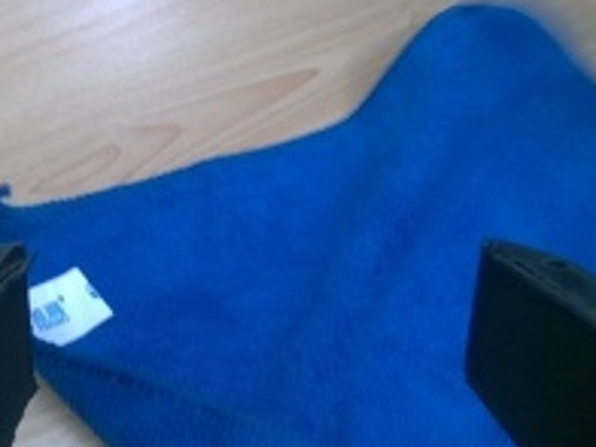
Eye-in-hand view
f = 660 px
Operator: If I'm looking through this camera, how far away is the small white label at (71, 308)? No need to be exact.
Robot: 189 millimetres
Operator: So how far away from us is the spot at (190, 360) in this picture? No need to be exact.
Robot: 191 millimetres
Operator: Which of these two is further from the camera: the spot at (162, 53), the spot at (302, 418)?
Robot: the spot at (162, 53)
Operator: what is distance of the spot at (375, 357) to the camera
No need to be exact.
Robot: 211 millimetres
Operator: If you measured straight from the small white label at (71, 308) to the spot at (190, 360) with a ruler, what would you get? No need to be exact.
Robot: 39 millimetres
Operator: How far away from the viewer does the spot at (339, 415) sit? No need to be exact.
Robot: 195 millimetres
